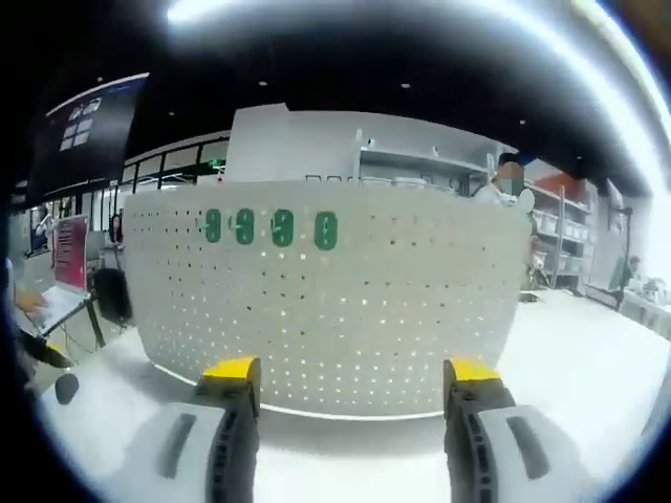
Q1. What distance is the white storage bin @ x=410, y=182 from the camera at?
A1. 1.990m

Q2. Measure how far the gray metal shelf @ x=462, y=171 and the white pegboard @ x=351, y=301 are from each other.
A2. 2.606m

